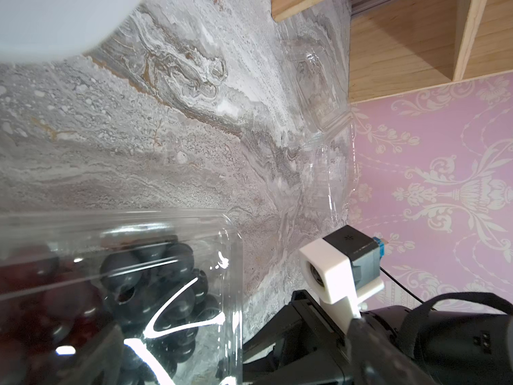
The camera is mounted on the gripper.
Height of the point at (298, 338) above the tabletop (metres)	0.09
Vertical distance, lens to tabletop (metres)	0.17
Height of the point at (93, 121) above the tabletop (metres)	0.00
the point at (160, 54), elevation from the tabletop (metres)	0.00
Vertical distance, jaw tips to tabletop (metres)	0.11
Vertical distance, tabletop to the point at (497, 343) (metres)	0.21
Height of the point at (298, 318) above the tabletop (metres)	0.09
